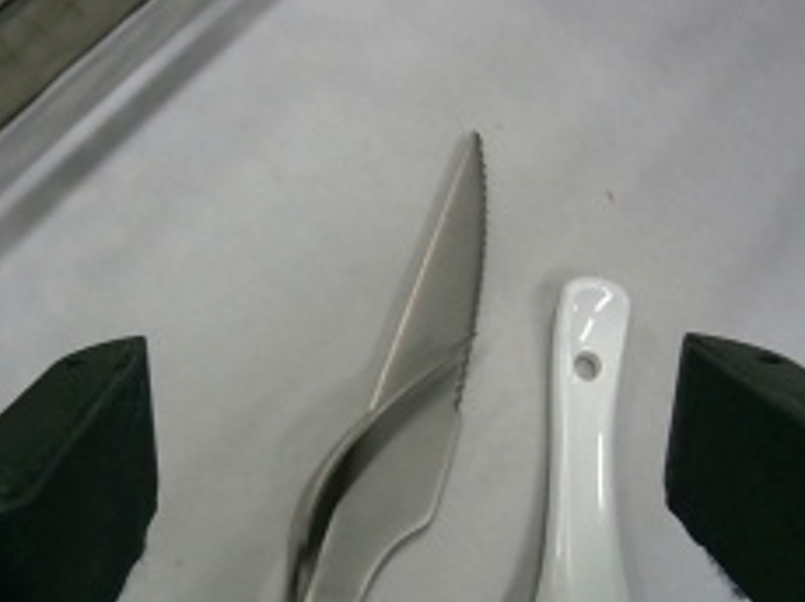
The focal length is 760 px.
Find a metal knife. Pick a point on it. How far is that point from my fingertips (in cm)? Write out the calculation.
Where the fingertips would meet: at (417, 380), depth: about 11.4 cm
Metal knife: at (365, 509), depth: about 16.2 cm
Forward = object depth - fingertip depth = 16.2 - 11.4 = 4.8 cm
Right of the fingertips: about -0.7 cm
Down from the fingertips: about 3.1 cm
Straight-line distance = sqrt(forward^2 + right^2 + down^2) = sqrt(4.8^2 + (-0.7)^2 + 3.1^2) = 5.8 cm
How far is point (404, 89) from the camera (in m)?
0.199
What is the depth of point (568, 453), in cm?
17.0
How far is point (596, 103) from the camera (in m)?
0.204
